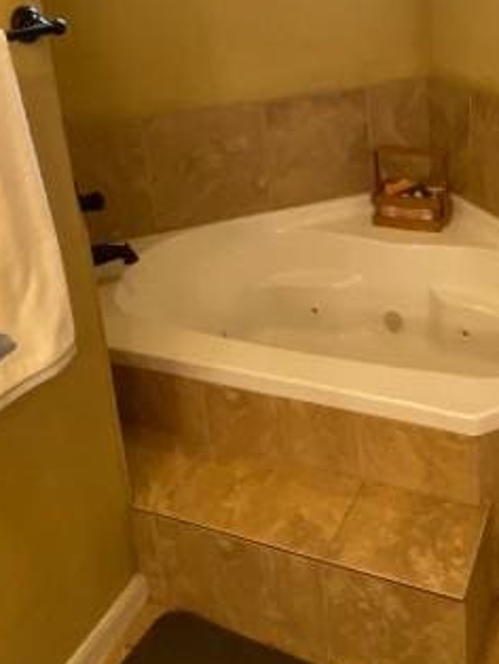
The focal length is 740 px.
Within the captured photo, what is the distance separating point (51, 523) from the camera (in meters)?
1.61

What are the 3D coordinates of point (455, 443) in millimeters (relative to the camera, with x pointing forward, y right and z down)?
(1648, 455, 232)

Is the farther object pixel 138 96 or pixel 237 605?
pixel 138 96

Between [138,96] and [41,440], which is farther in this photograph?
[138,96]

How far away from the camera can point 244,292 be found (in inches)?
106

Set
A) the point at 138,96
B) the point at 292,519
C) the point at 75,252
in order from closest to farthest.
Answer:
the point at 75,252
the point at 292,519
the point at 138,96

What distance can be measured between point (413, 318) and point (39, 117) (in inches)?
62.9

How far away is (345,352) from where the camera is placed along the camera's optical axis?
8.53 feet

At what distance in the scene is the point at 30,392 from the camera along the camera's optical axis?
144cm

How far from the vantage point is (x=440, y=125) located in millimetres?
2633

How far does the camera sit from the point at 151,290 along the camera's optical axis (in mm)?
2444

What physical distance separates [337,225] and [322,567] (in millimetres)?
1359

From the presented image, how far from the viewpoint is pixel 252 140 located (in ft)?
8.45

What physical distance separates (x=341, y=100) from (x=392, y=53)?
267 millimetres

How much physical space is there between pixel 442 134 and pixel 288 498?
1511mm

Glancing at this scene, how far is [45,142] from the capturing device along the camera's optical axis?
1353mm

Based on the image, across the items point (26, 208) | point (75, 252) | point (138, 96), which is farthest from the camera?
point (138, 96)

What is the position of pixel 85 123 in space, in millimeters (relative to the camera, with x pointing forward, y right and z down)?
(2425, -534, -693)

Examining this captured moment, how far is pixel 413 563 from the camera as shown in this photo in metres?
1.61

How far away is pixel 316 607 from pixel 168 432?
58cm

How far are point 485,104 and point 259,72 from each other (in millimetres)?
796

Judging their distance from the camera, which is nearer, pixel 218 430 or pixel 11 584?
pixel 11 584

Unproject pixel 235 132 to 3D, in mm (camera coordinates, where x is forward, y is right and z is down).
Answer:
(2548, -48, -709)
